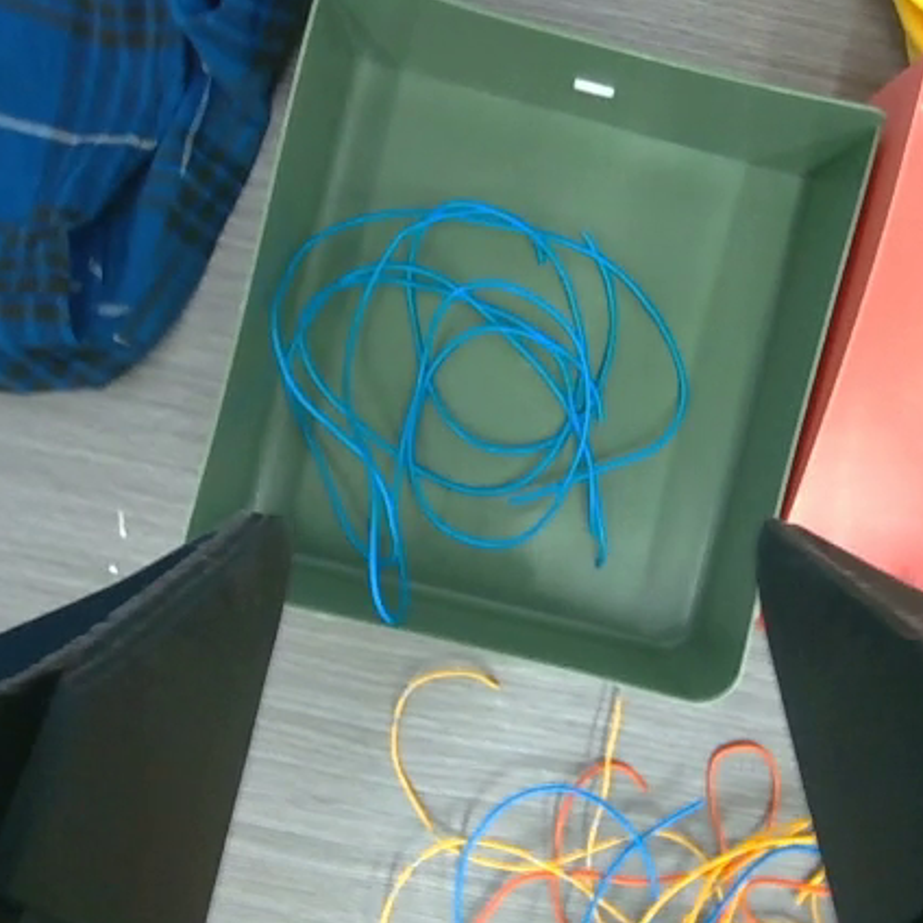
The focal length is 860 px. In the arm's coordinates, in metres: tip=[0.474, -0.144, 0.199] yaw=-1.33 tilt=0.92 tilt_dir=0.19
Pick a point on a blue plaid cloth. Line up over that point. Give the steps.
Blue plaid cloth: at (62, 72)
Going straight down, the gripper lands at: (497, 501)
Gap right in the image ≈ -0.155 m
Gap up in the image ≈ 0.153 m
Image right, in the arm's axes = (cos(yaw), sin(yaw)) = (cos(-1.33), sin(-1.33)) = (0.238, -0.971)
Image up, in the arm's axes = (-sin(yaw), cos(yaw)) = (0.971, 0.238)
Move = gap right · image right + gap up · image up = -0.155 · (0.238, -0.971) + 0.153 · (0.971, 0.238) = (0.112, 0.187) m
New position = tip + move = (0.474, -0.144) + (0.112, 0.187) = (0.586, 0.043) m
Length of the move = √(0.112² + 0.187²) = 0.218 m
Lined up to begin with (within 0.02 m)? 0.218 ≥ 0.02, so no
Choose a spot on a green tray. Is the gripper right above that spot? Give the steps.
Green tray: at (715, 181)
Going straight down, the gripper lands at: (497, 501)
Gap right in the image ≈ 0.083 m
Gap up in the image ≈ 0.123 m
Image right, in the arm's axes = (cos(yaw), sin(yaw)) = (cos(-1.33), sin(-1.33)) = (0.238, -0.971)
Image up, in the arm's axes = (-sin(yaw), cos(yaw)) = (0.971, 0.238)
Move = gap right · image right + gap up · image up = 0.083 · (0.238, -0.971) + 0.123 · (0.971, 0.238) = (0.139, -0.051) m
New position = tip + move = (0.474, -0.144) + (0.139, -0.051) = (0.613, -0.195) m
Length of the move = √(0.139² + (-0.051)²) = 0.148 m
Lined up (within 0.02 m)? 0.148 ≥ 0.02, so no
